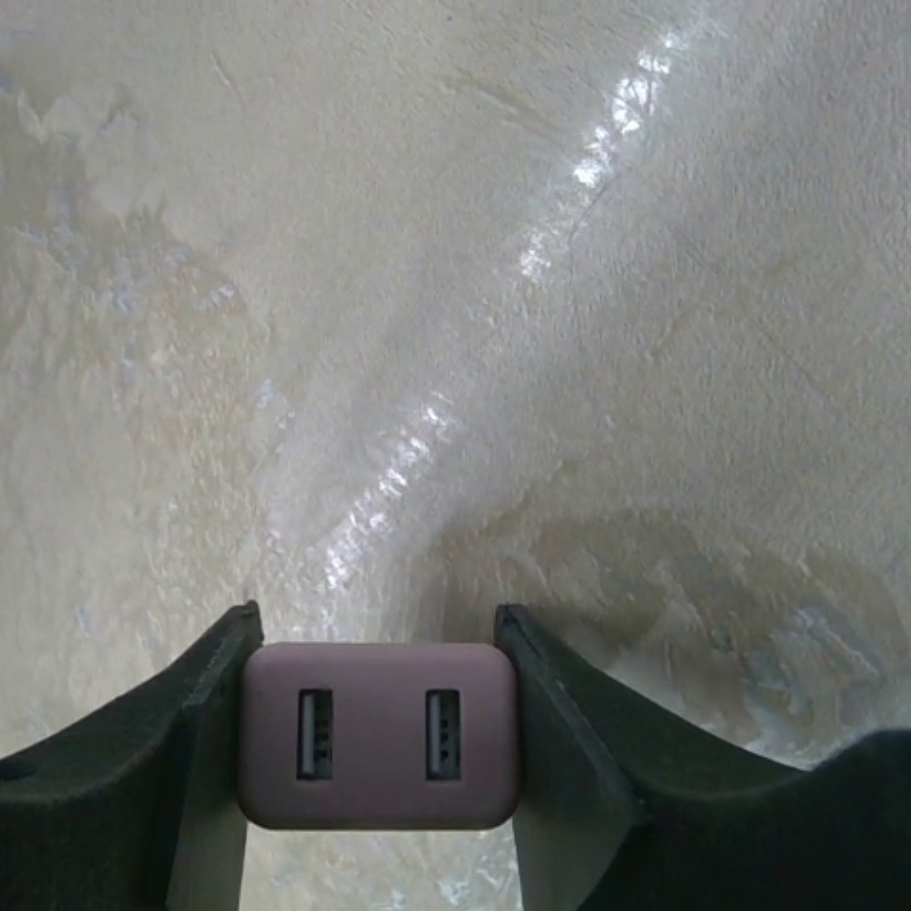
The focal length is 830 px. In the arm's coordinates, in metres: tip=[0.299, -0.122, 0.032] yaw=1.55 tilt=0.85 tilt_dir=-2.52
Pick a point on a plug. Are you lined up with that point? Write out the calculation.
Plug: at (374, 722)
Spot straight below the gripper: (441, 583)
Gap right in the image: about 0.021 m, after correcting for the viewing angle (in raw pixels, the point is left of the landing spot)
Gap up in the image: about -0.002 m
Image right, in the arm's axes = (cos(yaw), sin(yaw)) = (cos(1.55), sin(1.55)) = (0.021, 1.000)
Image up, in the arm's axes = (-sin(yaw), cos(yaw)) = (-1.000, 0.021)
Move = gap right * image right + gap up * image up = 0.021 * (0.021, 1.000) + (-0.002) * (-1.000, 0.021) = (0.002, 0.021) m
New position = tip + move = (0.299, -0.122) + (0.002, 0.021) = (0.301, -0.101) m
Distance to move = sqrt(0.002^2 + 0.021^2) = 0.021 m
Lined up (within 0.02 m)? 0.021 >= 0.02, so no
